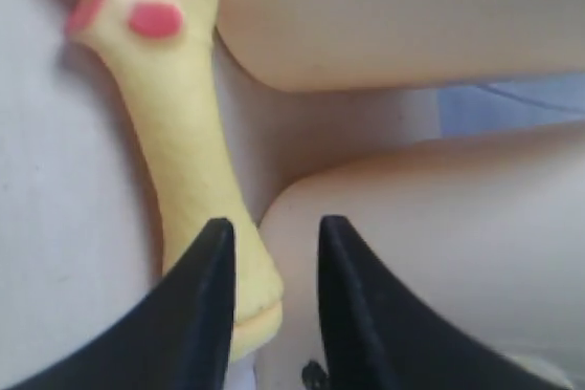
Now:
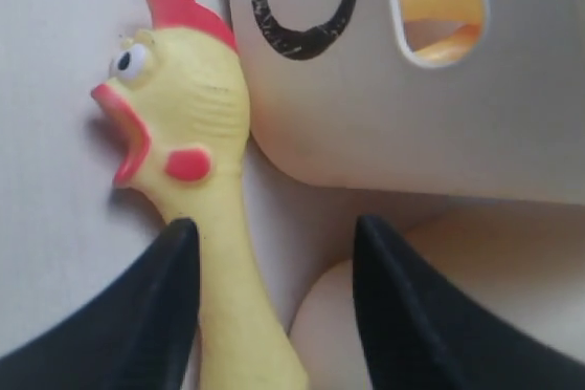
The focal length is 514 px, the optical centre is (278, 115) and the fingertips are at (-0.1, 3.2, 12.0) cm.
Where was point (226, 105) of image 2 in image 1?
out of view
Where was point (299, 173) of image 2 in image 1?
[268, 73]
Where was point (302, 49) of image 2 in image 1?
out of view
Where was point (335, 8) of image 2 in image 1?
out of view
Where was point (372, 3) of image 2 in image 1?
out of view
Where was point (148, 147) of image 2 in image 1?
out of view
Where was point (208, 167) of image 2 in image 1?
[179, 24]
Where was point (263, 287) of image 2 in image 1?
[235, 178]
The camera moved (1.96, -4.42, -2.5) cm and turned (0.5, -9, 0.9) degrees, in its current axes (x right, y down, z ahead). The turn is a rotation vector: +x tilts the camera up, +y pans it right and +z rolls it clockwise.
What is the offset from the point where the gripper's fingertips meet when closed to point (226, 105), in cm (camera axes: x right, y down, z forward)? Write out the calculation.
Match in image 1: out of view, so can't triangulate
Depth: about 18.8 cm
Right of the camera = (x - centre x) * depth / focal length = (226 - 278) * 18.8 / 514 = -1.9 cm
Down from the camera = (y - centre y) * depth / focal length = (105 - 115) * 18.8 / 514 = -0.4 cm
Offset = (right, down, depth) - fingertips = (-1.9, -0.4, 18.8) - (-0.1, 3.2, 12.0) = (-1.8, -3.6, 6.8) cm
Between the fingers? no
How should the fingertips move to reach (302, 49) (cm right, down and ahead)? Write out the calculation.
Match in image 1: out of view, so can't triangulate
Depth: about 19.3 cm
Right of the camera = (x - centre x) * depth / focal length = (302 - 278) * 19.3 / 514 = 0.9 cm
Down from the camera = (y - centre y) * depth / focal length = (49 - 115) * 19.3 / 514 = -2.5 cm
Offset = (right, down, depth) - fingertips = (0.9, -2.5, 19.3) - (-0.1, 3.2, 12.0) = (1.0, -5.7, 7.3) cm
Between the fingers? no
